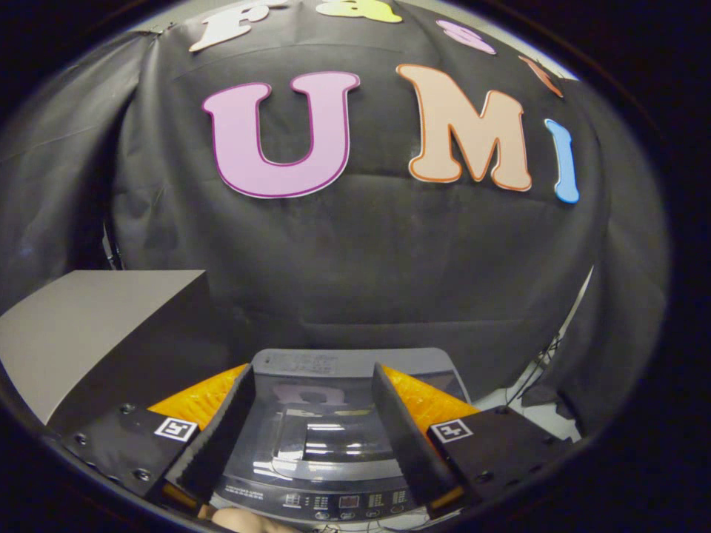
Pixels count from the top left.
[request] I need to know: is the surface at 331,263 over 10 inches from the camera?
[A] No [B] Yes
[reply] [B] Yes
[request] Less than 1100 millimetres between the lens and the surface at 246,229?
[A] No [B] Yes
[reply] [B] Yes
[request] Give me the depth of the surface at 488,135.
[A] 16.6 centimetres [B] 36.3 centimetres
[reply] [B] 36.3 centimetres
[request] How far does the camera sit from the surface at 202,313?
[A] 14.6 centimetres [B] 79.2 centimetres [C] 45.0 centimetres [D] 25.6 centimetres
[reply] [D] 25.6 centimetres
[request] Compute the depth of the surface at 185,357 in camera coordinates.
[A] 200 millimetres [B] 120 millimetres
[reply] [A] 200 millimetres
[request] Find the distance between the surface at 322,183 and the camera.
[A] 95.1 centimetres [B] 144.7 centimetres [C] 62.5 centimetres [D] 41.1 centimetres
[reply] [D] 41.1 centimetres
